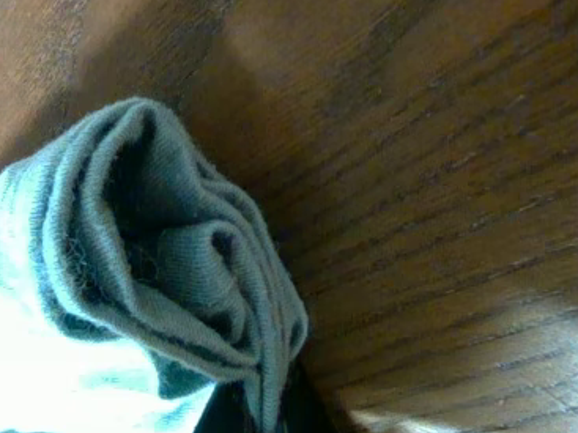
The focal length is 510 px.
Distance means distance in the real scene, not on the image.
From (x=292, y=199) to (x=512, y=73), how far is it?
35mm

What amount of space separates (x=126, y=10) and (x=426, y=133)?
0.048 metres

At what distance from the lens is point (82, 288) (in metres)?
0.073

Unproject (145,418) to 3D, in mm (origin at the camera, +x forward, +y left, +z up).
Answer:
(105, 30, -42)

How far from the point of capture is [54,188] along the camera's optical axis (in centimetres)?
7.2

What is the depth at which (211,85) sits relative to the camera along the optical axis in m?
0.075

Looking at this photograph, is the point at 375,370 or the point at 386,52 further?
the point at 375,370

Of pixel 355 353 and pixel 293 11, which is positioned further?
pixel 355 353

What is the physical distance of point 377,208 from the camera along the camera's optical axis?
2.85 inches

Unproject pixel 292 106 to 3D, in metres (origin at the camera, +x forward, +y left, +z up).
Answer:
(0.071, 0.000, 0.015)

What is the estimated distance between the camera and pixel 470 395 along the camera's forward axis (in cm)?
8.0

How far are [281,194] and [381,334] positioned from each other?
0.028m

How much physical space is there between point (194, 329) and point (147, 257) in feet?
0.046

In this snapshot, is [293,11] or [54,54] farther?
[54,54]

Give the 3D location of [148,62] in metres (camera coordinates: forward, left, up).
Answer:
(0.079, 0.022, 0.024)

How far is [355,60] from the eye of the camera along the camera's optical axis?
6.4 cm

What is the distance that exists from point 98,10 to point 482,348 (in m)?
0.077

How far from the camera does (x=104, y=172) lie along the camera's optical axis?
0.235 ft

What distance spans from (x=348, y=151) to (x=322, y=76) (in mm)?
11

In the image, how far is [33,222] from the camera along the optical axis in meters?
0.073

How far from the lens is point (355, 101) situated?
67mm
